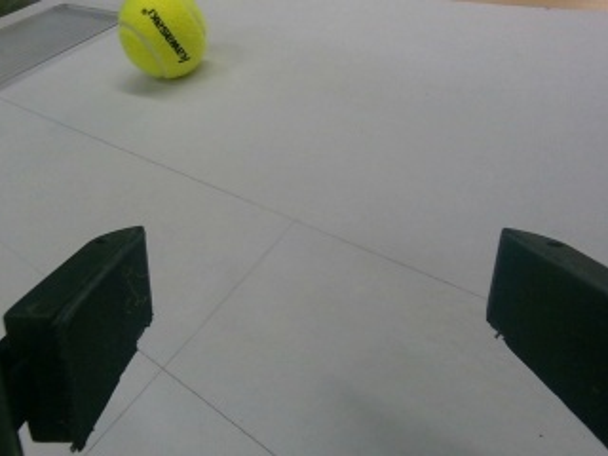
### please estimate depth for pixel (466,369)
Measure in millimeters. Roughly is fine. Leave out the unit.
153

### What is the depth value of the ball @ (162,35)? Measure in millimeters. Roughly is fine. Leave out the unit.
295

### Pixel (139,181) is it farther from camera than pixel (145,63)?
no

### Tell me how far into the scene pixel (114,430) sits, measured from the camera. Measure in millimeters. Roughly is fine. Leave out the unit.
147

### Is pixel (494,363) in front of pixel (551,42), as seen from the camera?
yes

